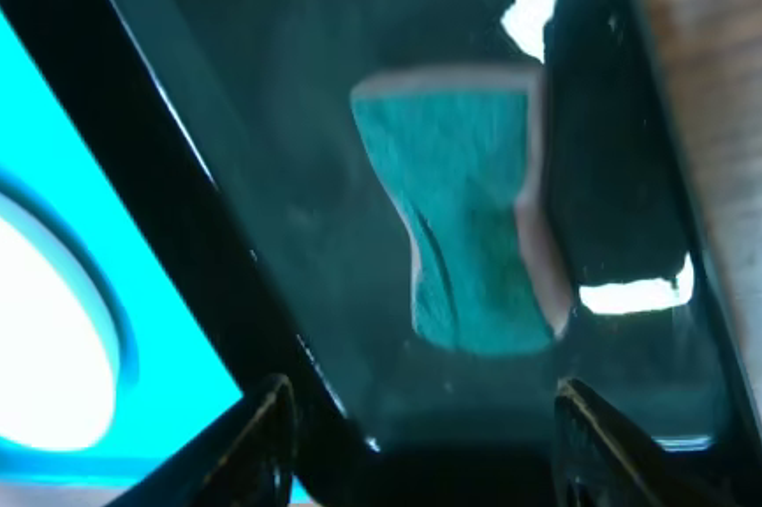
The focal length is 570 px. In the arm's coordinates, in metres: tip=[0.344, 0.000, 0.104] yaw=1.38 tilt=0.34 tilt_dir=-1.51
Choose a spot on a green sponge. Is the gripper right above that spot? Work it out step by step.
Green sponge: at (444, 132)
Spot straight below the gripper: (521, 171)
Gap right in the image ≈ -0.025 m
Gap up in the image ≈ 0.009 m
Image right, in the arm's axes = (cos(yaw), sin(yaw)) = (cos(1.38), sin(1.38)) = (0.190, 0.982)
Image up, in the arm's axes = (-sin(yaw), cos(yaw)) = (-0.982, 0.190)
Move = gap right · image right + gap up · image up = -0.025 · (0.190, 0.982) + 0.009 · (-0.982, 0.190) = (-0.014, -0.023) m
Goal = tip + move = (0.344, 0.000) + (-0.014, -0.023) = (0.330, -0.023) m
Length of the move = √((-0.014)² + (-0.023)²) = 0.027 m
Lined up (within 0.02 m)? 0.027 ≥ 0.02, so no
